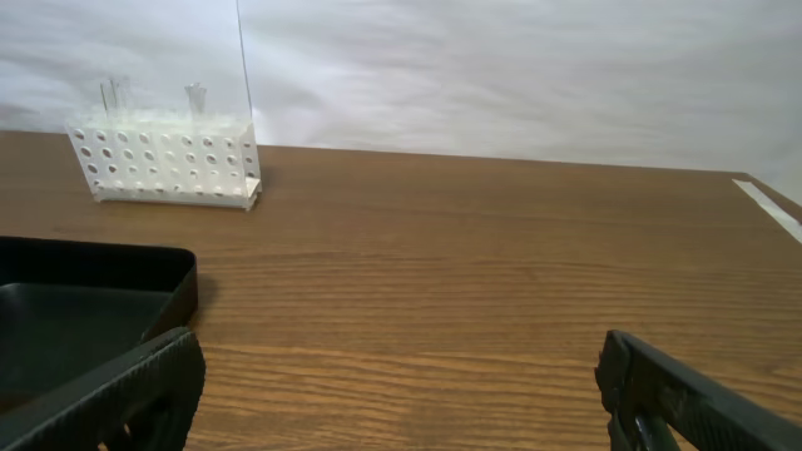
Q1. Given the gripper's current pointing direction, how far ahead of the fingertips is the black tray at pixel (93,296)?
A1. 19.2 cm.

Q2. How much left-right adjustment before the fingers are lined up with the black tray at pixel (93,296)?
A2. Left 25.7 cm.

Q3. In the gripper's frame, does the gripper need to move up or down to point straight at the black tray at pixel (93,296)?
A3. Down.

